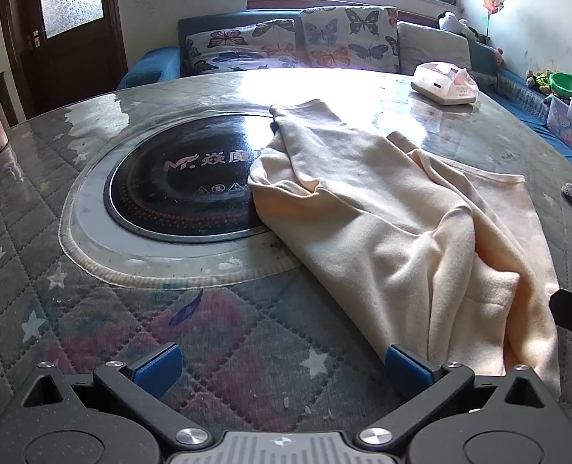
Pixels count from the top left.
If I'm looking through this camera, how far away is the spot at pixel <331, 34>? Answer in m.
Depth: 1.554 meters.

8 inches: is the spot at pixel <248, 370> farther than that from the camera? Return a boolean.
False

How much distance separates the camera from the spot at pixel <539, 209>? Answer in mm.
Close to 270 millimeters.

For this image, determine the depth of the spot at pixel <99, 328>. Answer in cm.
Approximately 16.5 centimeters.

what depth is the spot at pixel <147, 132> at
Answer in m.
Roughly 0.362 meters.

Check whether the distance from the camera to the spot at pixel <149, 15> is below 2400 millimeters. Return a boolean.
True

